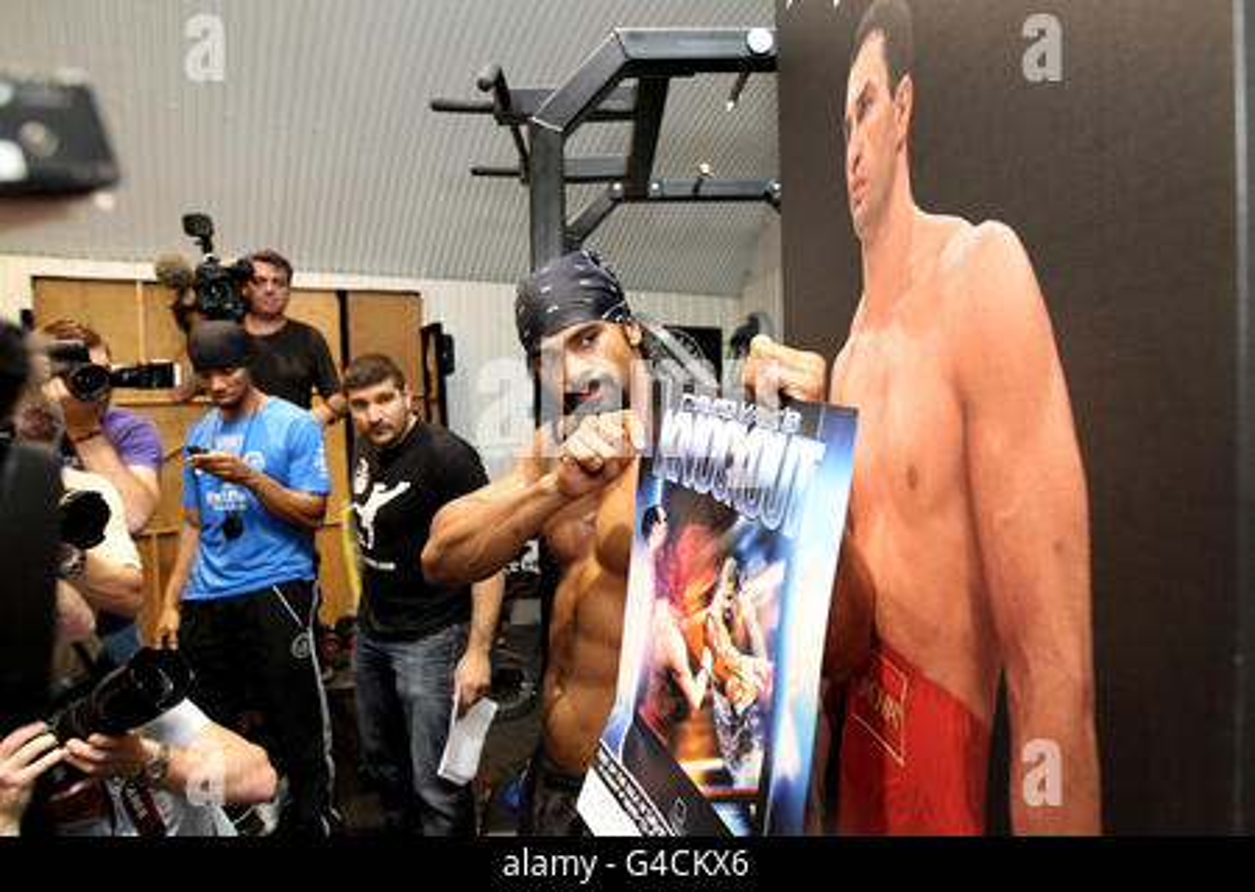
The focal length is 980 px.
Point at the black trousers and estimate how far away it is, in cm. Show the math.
Position in the image: (269, 684)
Edges: (232, 597), (327, 832)
Apparent span = sqrt((327 - 232)^2 + (832 - 597)^2) = 253 px
Physical span ≈ 68.4 cm
Distance = focal length * physical span / apparent span = 980 * 68.4 / 253 = 264.9 cm
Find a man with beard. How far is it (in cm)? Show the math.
Position in the image: (564, 514)
Edges: (548, 832), (575, 252)
Apparent span = sqrt((575 - 548)^2 + (832 - 252)^2) = 581 px
Physical span ≈ 102.9 cm
Distance = focal length * physical span / apparent span = 980 * 102.9 / 581 = 173.6 cm
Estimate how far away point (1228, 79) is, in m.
0.770
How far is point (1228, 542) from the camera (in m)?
0.786
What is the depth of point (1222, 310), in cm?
78.1
